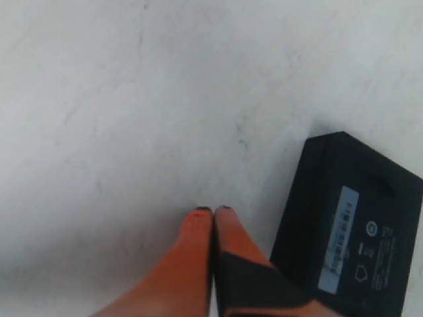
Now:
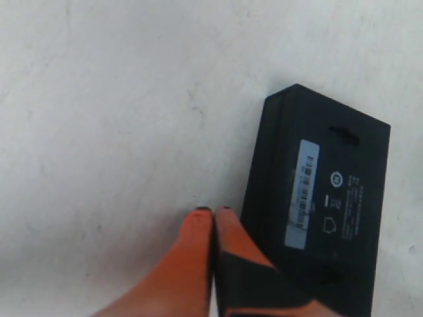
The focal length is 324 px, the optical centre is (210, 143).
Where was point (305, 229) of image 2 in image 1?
[338, 274]
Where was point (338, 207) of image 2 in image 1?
[371, 256]
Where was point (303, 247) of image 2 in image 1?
[334, 293]
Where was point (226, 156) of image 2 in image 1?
[264, 190]
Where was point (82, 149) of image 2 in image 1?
[135, 168]
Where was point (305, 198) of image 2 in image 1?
[341, 243]
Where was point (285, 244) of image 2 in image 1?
[319, 286]
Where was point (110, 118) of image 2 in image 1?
[163, 142]
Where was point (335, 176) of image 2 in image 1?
[370, 225]
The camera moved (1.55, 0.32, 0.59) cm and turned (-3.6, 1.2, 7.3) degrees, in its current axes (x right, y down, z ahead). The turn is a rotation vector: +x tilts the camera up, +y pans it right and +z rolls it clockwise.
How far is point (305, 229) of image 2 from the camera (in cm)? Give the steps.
Same point in image 1: (338, 274)
Lens distortion: small
Corrected for the turn = (338, 274) rotated by (3.6, -1.2, -7.3) degrees = (341, 234)
Parallax in x = 341 - 305 = 36 px
Pixels from centre = 341 - 210 = 131 px
Depth = (focal length · move right - pixels from centre · move ahead) / parallax = (324 · 1.55 - 131 · 0.59) / 36 = (502.2 - 77.29) / 36 = 424.91 / 36 = 11.8 cm
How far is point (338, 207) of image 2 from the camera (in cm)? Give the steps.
Same point in image 1: (371, 256)
Lens distortion: small
Corrected for the turn = (371, 256) rotated by (3.6, -1.2, -7.3) degrees = (371, 212)
Parallax in x = 371 - 338 = 33 px
Pixels from centre = 371 - 210 = 161 px
Depth = (focal length · move right - pixels from centre · move ahead) / parallax = (324 · 1.55 - 161 · 0.59) / 33 = (502.2 - 94.99) / 33 = 407.21 / 33 = 12.3 cm
